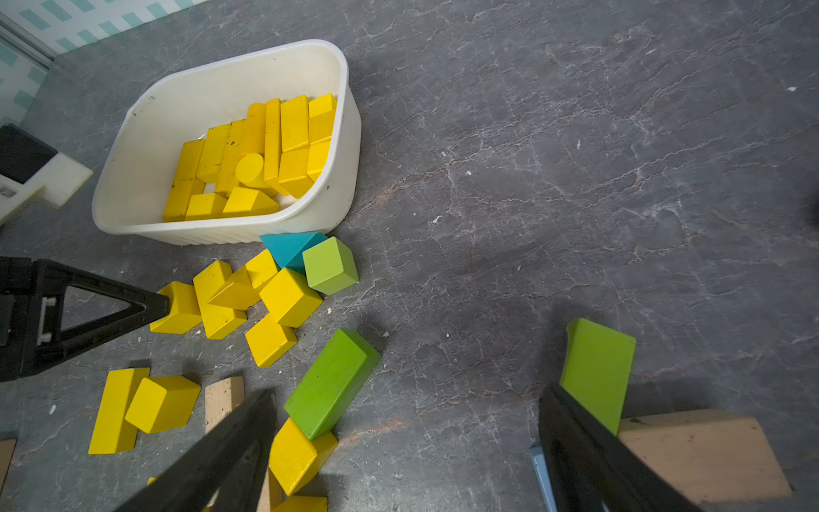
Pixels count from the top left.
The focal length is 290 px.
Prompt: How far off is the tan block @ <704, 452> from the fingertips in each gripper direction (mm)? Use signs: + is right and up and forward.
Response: (+141, -52, +19)

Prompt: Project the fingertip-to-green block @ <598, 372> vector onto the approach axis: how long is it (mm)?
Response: 48

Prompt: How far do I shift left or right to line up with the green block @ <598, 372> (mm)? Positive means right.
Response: +104

